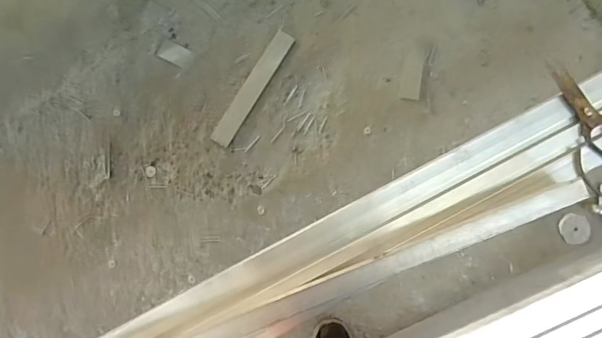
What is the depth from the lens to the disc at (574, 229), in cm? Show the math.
Edge pixels: (558, 229), (591, 229)
Physical size across the view: about 7.9 cm
Apparent size = 591 - 558 = 33 px
Focal length: about 410 px
Distance = focal length * physical size / apparent size = 410 * 7.9 / 33 = 98.2 cm
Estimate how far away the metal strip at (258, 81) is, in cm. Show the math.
Edge pixels: (287, 34), (217, 143)
Physical size across the view: about 33.4 cm
Apparent size = sqrt((287 - 217)^2 + (143 - 34)^2) = 130 px
Distance = focal length * physical size / apparent size = 410 * 33.4 / 130 = 105.3 cm
